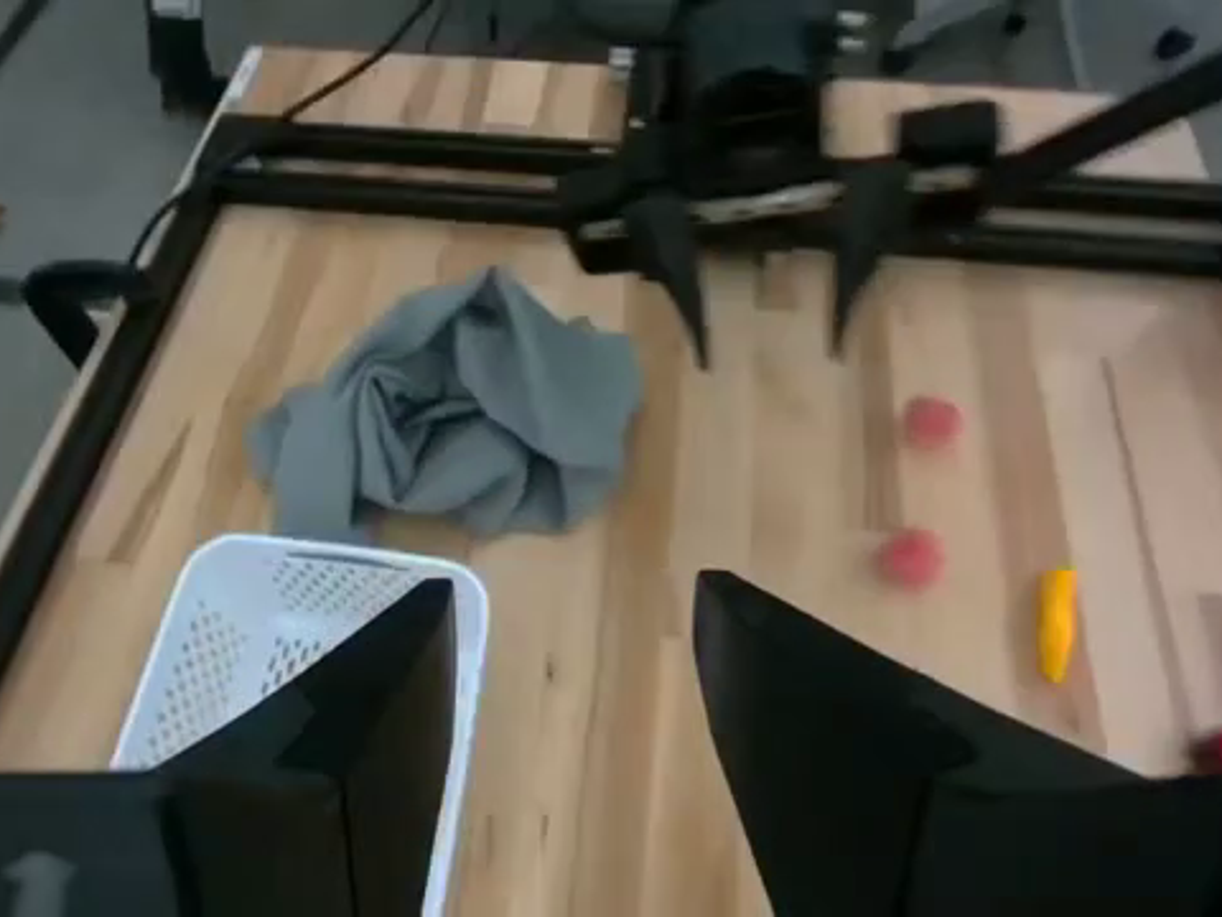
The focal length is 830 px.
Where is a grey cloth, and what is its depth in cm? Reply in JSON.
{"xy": [462, 421], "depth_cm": 49.4}
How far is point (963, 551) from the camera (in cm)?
46.4
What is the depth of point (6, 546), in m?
0.487
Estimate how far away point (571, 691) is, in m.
0.438
